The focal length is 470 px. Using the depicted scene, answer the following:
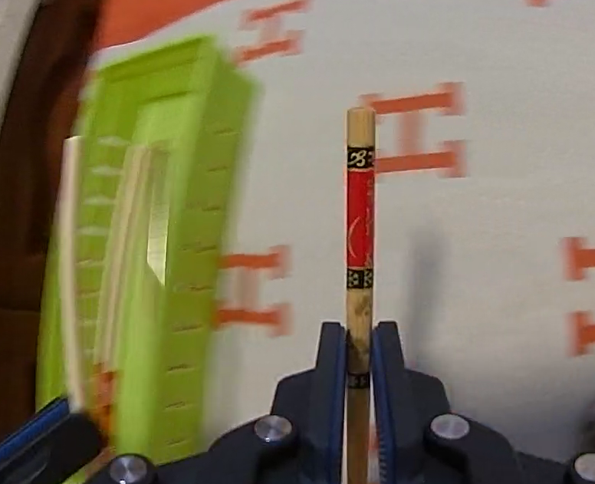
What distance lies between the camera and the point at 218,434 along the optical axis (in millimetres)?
236

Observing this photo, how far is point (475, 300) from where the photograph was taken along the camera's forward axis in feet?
0.568

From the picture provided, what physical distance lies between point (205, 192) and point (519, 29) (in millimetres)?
167

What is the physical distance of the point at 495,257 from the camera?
0.560ft

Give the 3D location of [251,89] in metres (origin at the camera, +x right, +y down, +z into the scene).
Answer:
(-0.027, -0.084, 0.251)

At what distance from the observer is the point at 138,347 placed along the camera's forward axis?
279mm

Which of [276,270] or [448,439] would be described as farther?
[276,270]

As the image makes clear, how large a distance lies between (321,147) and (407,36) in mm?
69

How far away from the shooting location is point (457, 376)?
6.78 inches

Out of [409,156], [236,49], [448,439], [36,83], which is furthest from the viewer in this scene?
[36,83]

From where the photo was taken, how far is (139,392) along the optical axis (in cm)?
27.3

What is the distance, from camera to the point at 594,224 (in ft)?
0.491

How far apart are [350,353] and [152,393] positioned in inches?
5.23

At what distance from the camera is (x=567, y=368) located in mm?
148

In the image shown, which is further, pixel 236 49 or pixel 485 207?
pixel 236 49

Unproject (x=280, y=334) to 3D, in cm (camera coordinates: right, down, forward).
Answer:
(-0.9, 4.4, 22.3)

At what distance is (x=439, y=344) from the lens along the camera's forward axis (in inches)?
7.03

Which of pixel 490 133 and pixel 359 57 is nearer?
pixel 490 133

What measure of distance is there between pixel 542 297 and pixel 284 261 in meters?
0.120

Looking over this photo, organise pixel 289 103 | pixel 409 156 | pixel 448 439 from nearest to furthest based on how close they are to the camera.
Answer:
pixel 448 439, pixel 409 156, pixel 289 103

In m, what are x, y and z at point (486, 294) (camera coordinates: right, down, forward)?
(0.072, 0.021, 0.171)

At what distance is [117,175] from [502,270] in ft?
0.812

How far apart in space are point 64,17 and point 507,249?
52.1cm
